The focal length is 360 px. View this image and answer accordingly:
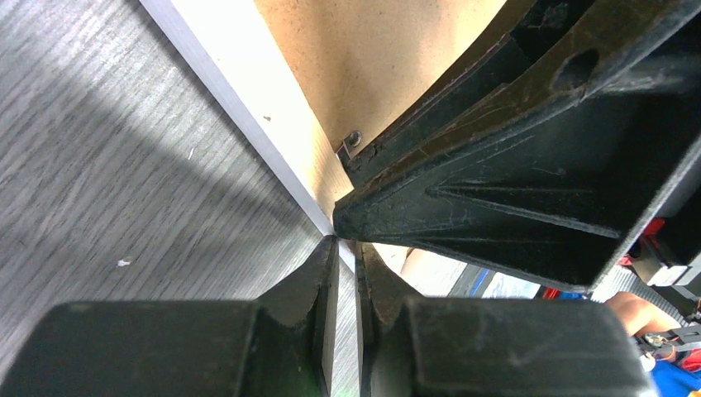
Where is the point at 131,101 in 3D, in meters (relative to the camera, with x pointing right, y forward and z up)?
(-0.053, 0.086, 0.024)

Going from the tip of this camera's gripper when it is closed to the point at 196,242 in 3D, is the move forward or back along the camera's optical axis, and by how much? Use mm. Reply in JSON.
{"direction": "back", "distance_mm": 33}

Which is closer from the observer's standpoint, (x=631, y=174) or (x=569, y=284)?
(x=631, y=174)

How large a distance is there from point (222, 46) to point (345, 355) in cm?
20.7

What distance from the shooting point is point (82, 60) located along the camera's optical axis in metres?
0.08

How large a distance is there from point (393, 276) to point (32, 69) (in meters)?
0.09

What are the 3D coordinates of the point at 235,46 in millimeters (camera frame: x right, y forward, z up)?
(-25, 78, 34)

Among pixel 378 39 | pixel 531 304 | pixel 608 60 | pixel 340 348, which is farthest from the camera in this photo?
pixel 340 348

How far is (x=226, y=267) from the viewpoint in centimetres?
13.0

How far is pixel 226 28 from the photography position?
76mm

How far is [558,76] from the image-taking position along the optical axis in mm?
73

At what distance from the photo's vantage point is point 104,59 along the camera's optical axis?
79 mm

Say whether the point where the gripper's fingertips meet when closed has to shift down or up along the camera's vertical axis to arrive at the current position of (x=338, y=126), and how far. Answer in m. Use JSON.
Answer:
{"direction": "up", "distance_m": 0.044}

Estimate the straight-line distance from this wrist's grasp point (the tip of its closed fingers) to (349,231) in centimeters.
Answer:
3.3

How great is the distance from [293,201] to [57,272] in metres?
0.07

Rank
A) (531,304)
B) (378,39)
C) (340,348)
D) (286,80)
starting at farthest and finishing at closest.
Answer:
(340,348)
(378,39)
(286,80)
(531,304)

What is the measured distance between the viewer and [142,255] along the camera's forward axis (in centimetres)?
10.4

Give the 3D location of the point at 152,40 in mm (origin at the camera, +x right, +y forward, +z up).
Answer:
(-47, 84, 38)

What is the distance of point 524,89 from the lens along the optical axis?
0.260 feet

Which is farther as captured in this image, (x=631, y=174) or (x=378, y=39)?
(x=378, y=39)

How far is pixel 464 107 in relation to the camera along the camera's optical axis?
0.367ft

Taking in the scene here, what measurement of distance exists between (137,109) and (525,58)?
0.345 ft

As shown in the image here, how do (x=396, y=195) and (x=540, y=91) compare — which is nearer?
(x=540, y=91)

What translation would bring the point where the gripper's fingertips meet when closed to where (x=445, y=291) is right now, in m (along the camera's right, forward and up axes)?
(0.090, 0.178, -0.065)

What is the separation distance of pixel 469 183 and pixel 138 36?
0.09 metres

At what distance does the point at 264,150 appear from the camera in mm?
109

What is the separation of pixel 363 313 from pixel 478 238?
53 millimetres
